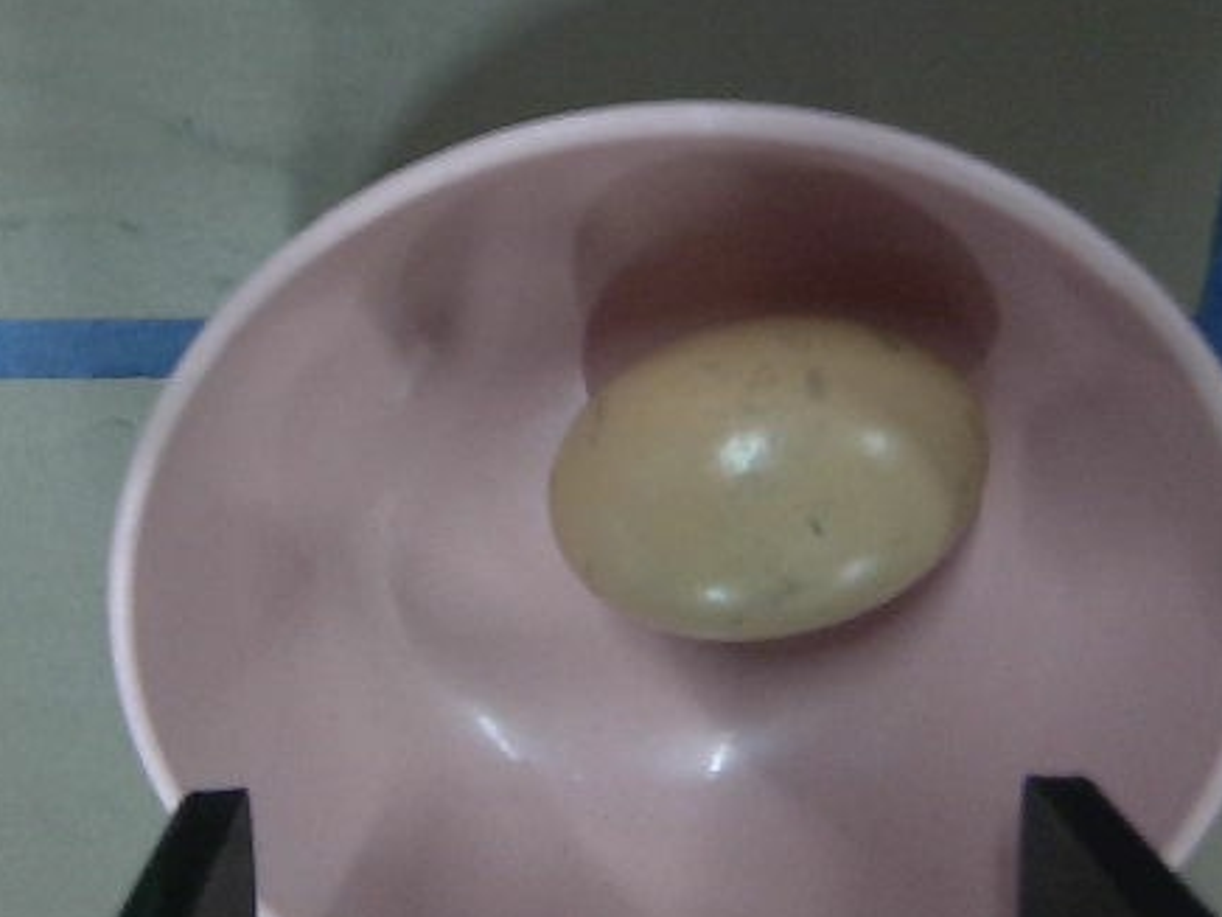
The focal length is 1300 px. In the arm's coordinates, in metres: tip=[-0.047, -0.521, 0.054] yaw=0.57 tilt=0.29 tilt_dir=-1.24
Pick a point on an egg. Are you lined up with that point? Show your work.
Egg: pixel (769, 478)
Spot straight below the gripper: (624, 595)
Error right in the image ≈ 0.018 m
Error up in the image ≈ 0.035 m
Image right, in the arm's axes = (cos(yaw), sin(yaw)) = (cos(0.57), sin(0.57)) = (0.842, 0.540)
Image up, in the arm's axes = (-sin(yaw), cos(yaw)) = (-0.540, 0.842)
Move = error right * image right + error up * image up = 0.018 * (0.842, 0.540) + 0.035 * (-0.540, 0.842) = (-0.004, 0.039) m
Goal = tip + move = (-0.047, -0.521) + (-0.004, 0.039) = (-0.051, -0.482) m
Length of the move = sqrt((-0.004)^2 + 0.039^2) = 0.039 m
Lined up (within 0.02 m)? 0.039 >= 0.02, so no
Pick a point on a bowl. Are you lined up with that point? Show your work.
Bowl: pixel (320, 601)
Spot straight below the gripper: (624, 595)
Error right in the image ≈ -0.046 m
Error up in the image ≈ 0.007 m
Image right, in the arm's axes = (cos(yaw), sin(yaw)) = (cos(0.57), sin(0.57)) = (0.842, 0.540)
Image up, in the arm's axes = (-sin(yaw), cos(yaw)) = (-0.540, 0.842)
Move = error right * image right + error up * image up = -0.046 * (0.842, 0.540) + 0.007 * (-0.540, 0.842) = (-0.043, -0.019) m
Goal = tip + move = (-0.047, -0.521) + (-0.043, -0.019) = (-0.090, -0.540) m
Length of the move = sqrt((-0.043)^2 + (-0.019)^2) = 0.047 m
Lined up (within 0.02 m)? 0.047 >= 0.02, so no
